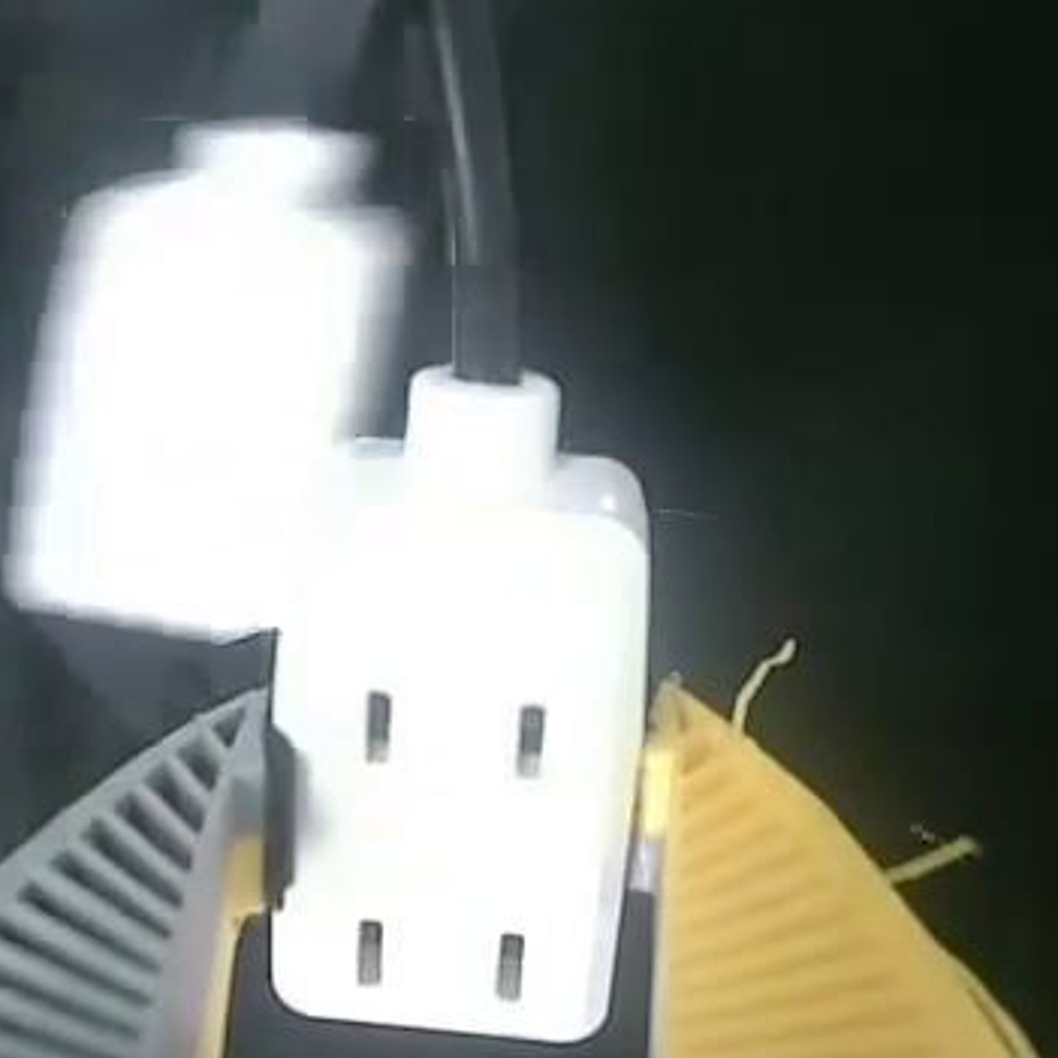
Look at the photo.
- Jaw opening for the white socket block near <462, 637>?
- 3.3cm.
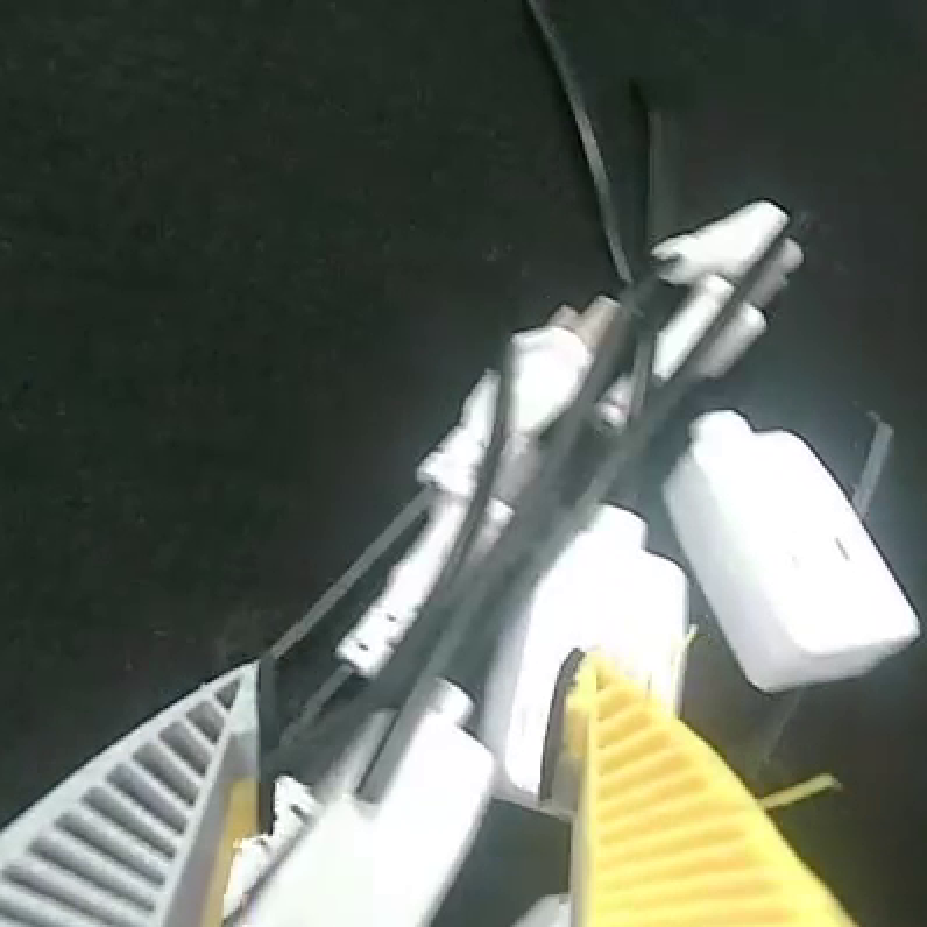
- Jaw opening for the white plug near <811, 606>?
- 3.2cm.
